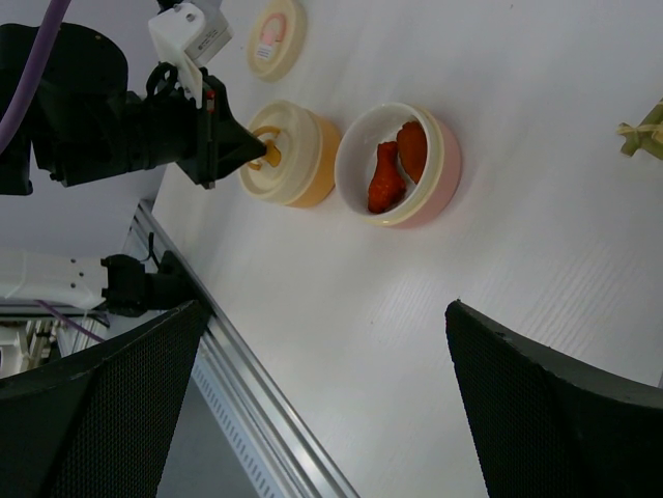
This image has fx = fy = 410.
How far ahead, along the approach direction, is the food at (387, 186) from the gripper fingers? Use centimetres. I'd say 21.2 cm.
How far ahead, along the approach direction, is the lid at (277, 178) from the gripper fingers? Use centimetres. I'd say 27.2 cm.
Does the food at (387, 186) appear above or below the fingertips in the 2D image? The food at (387, 186) appears above the fingertips in the 2D image.
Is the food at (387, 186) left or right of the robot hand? right
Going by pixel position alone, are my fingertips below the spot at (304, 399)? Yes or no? No.
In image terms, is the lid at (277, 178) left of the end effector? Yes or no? yes
